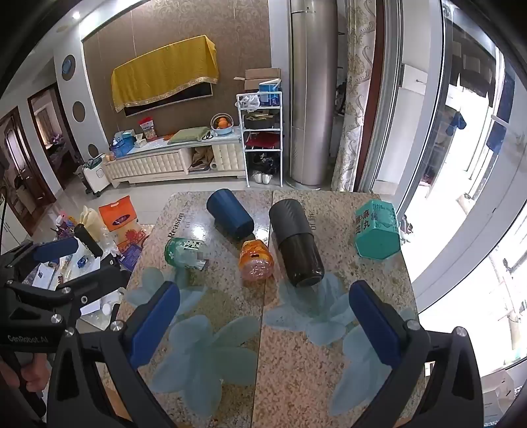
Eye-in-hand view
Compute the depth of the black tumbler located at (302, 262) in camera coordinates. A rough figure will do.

About 0.35 m

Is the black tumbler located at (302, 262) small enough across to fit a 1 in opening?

No

